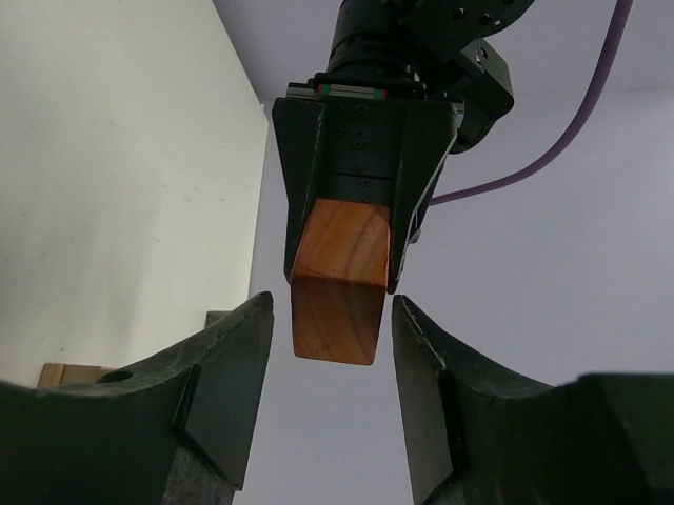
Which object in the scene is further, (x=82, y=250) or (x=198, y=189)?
(x=198, y=189)

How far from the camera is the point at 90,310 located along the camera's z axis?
0.356 metres

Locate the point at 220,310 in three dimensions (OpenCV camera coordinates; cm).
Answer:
(-19.2, 9.3, 63.6)

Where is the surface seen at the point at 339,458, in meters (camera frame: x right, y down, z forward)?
(-0.010, 0.336, 0.665)

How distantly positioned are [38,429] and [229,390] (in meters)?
0.056

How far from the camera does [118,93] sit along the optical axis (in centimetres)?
39.0

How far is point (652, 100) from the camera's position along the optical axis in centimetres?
78.3

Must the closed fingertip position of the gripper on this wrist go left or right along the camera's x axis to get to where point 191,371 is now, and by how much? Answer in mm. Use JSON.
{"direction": "left", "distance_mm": 24}

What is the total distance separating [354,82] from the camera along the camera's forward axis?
18.1 cm

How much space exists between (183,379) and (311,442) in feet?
2.205

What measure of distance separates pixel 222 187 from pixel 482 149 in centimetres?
48.8

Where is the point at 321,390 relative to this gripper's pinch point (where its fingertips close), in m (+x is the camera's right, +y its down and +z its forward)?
(-0.035, 0.220, 0.552)

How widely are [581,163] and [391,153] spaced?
0.738 metres

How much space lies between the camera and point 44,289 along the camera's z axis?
0.309 meters

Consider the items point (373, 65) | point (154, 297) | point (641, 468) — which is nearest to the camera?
point (641, 468)

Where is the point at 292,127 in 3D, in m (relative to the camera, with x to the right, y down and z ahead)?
(-0.021, -0.049, 0.164)

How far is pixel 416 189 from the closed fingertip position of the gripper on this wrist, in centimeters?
5.1

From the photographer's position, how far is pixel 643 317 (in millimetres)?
670

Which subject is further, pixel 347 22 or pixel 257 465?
pixel 257 465

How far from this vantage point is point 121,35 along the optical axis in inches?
15.56

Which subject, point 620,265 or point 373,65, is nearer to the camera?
point 373,65

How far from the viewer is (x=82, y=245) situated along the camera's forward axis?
0.347 m

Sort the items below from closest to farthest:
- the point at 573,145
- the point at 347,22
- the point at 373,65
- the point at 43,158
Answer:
the point at 373,65, the point at 347,22, the point at 43,158, the point at 573,145

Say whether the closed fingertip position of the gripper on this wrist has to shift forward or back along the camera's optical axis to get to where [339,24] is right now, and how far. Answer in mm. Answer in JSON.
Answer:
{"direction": "forward", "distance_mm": 89}

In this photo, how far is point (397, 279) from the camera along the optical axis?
13.9 centimetres

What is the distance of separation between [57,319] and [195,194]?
264mm

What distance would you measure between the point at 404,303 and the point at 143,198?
389 mm
